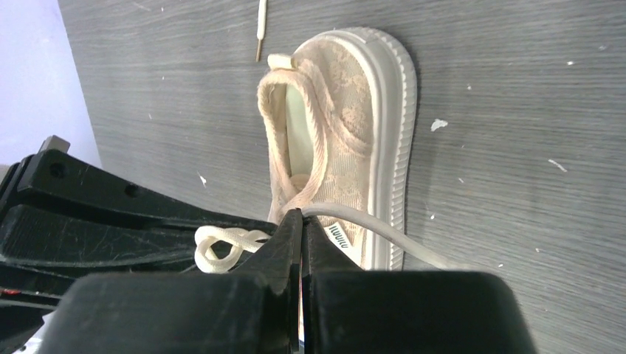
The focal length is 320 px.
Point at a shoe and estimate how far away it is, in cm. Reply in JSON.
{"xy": [337, 88], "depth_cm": 16.4}
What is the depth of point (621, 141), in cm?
14.8
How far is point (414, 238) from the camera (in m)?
0.230
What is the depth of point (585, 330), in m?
0.181
